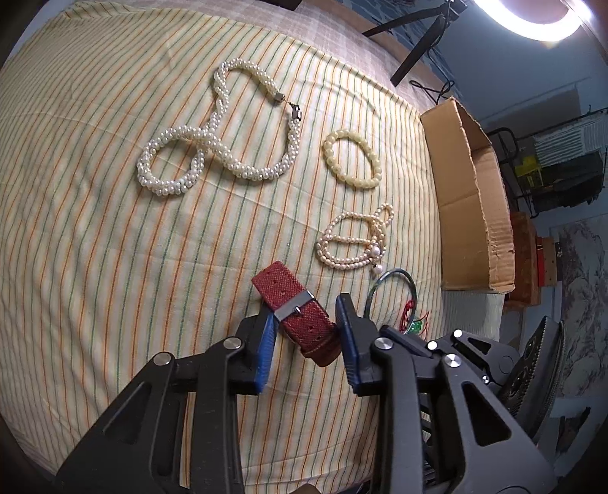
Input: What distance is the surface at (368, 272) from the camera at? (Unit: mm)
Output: 183 mm
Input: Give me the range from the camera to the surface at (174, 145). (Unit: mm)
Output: 124 mm
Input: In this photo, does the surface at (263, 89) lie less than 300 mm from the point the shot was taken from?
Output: yes
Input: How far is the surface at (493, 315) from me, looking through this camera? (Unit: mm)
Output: 336 mm
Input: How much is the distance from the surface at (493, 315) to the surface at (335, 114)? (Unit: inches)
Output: 18.0 in
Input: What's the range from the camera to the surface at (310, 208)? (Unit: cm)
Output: 16.6 cm
